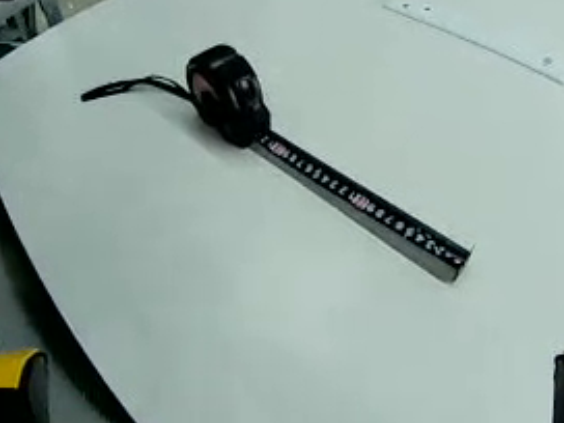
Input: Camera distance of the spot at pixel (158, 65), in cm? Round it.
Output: 54 centimeters.
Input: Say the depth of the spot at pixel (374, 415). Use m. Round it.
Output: 0.27 meters.
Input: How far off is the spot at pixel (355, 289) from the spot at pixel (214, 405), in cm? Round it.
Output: 13 centimeters.
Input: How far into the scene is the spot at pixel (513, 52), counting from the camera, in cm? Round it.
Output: 50 centimeters.
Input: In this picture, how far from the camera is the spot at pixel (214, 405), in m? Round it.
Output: 0.28 meters.
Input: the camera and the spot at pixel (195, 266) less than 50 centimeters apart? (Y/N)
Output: Y.
